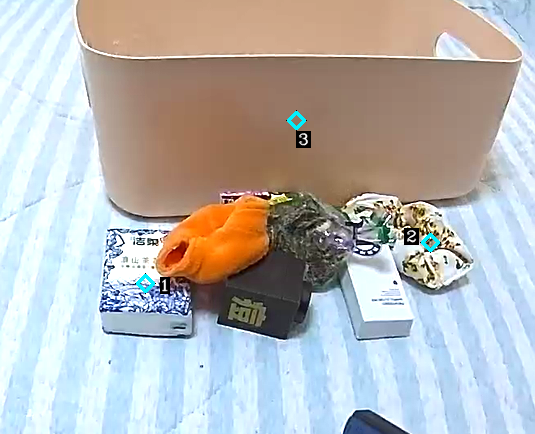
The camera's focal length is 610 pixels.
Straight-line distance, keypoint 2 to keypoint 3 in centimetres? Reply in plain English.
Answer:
Keypoint 2 and keypoint 3 are 11.0 cm apart.
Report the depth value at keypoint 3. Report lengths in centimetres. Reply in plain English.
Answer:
Keypoint 3 is at a depth of 34.2 cm.
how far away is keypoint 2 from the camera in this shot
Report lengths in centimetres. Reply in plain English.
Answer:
By my estimate, keypoint 2 is 36.3 cm from the camera.
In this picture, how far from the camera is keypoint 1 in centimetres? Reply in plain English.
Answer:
Keypoint 1 lies at roughly 29.9 cm from the camera.
